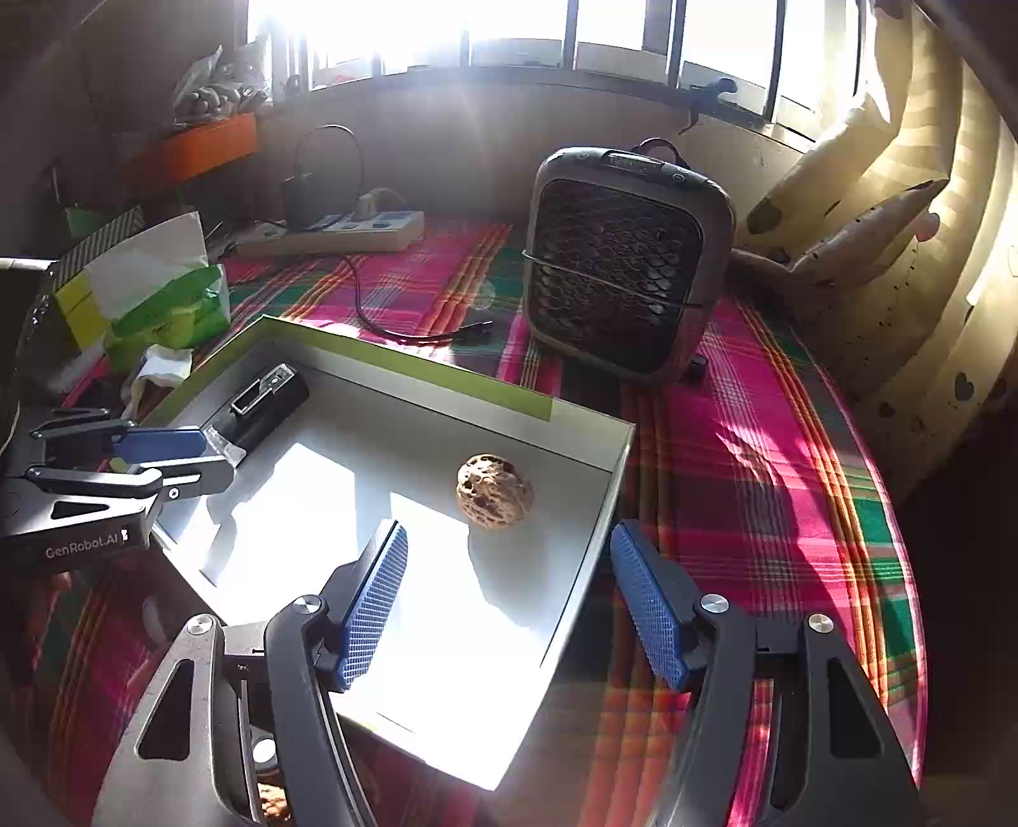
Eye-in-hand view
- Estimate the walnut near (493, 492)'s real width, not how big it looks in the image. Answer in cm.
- 3.2 cm
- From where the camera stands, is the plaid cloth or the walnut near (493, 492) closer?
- The walnut
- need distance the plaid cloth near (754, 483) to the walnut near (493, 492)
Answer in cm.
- 15.0 cm
